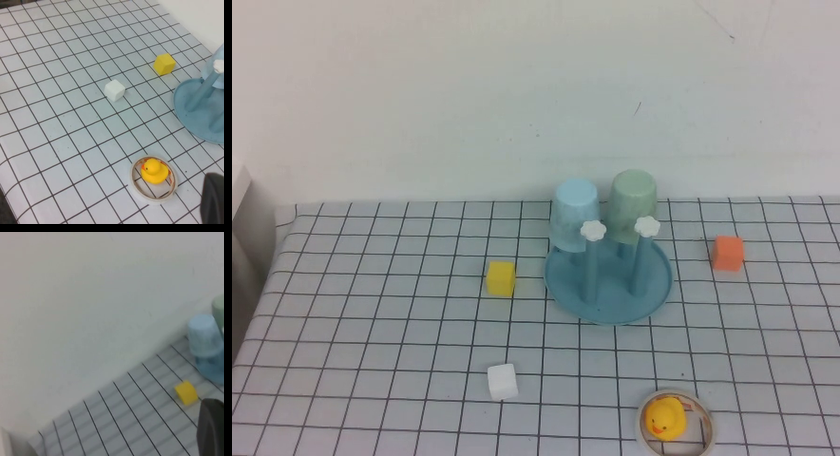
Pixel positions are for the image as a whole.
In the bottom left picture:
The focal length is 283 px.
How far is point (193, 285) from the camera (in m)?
0.747
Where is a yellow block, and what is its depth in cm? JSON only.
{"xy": [186, 392], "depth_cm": 62.3}
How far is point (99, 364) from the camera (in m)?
0.745
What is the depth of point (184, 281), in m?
0.729
